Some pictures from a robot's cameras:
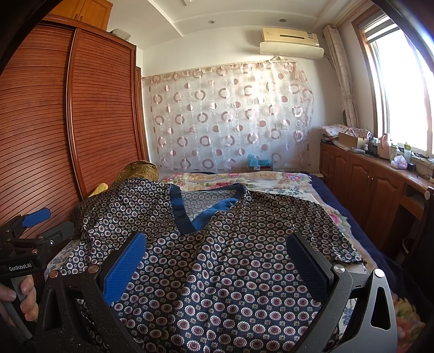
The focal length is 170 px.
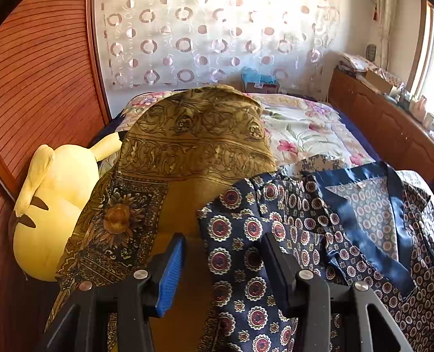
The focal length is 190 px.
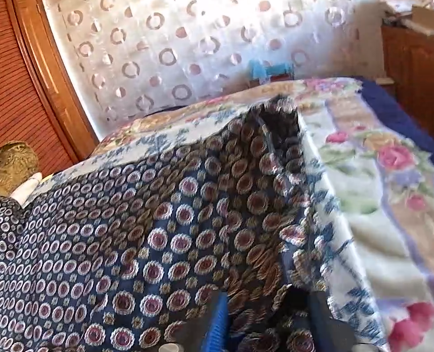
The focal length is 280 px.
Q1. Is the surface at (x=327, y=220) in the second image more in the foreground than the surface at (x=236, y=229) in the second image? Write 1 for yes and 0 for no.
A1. 0

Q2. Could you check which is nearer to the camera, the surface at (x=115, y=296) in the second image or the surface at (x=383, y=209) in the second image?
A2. The surface at (x=115, y=296) in the second image is nearer the lens.

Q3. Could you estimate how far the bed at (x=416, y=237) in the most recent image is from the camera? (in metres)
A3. Depth: 0.41 metres.

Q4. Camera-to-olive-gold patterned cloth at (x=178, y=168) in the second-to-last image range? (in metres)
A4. Its depth is about 0.16 metres.

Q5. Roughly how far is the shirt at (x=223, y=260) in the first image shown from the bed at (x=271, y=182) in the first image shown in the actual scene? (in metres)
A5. About 1.12 metres apart.

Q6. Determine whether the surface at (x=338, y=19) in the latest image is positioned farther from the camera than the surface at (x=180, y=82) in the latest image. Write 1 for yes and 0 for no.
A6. 0

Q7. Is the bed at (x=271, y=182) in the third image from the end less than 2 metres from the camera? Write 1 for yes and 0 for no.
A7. 1

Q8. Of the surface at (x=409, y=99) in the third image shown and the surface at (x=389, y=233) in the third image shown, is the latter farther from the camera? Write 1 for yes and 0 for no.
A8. 0

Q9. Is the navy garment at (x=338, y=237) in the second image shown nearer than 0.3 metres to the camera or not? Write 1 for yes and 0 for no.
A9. 1

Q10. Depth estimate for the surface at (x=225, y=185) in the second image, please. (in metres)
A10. 0.14 metres, roughly.

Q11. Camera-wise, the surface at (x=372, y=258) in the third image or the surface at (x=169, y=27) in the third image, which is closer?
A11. The surface at (x=372, y=258) in the third image is the nearer one.

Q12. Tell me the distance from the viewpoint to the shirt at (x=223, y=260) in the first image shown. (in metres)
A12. That's 0.27 metres.

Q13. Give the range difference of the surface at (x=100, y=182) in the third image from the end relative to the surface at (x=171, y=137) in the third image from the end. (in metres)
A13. Close to -1.31 metres.

